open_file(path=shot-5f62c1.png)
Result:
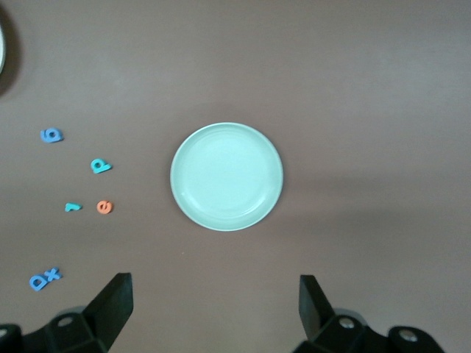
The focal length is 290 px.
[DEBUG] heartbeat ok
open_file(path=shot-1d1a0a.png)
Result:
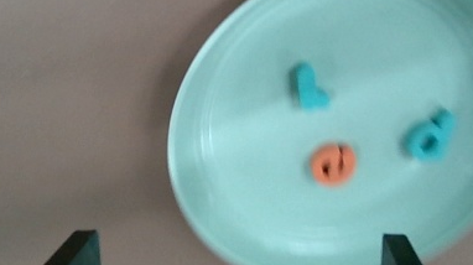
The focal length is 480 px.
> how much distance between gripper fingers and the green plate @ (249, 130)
10.5 cm
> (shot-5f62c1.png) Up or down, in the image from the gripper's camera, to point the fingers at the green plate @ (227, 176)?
up
